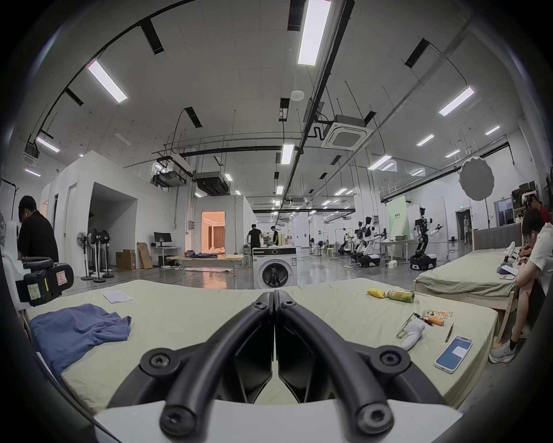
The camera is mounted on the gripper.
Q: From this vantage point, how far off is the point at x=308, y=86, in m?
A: ~3.75 metres.
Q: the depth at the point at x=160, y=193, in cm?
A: ~545 centimetres.
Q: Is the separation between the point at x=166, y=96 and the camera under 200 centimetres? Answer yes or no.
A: No.
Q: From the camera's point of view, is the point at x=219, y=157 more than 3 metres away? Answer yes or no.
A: Yes.
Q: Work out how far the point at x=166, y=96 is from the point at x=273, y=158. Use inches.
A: ~232 inches.
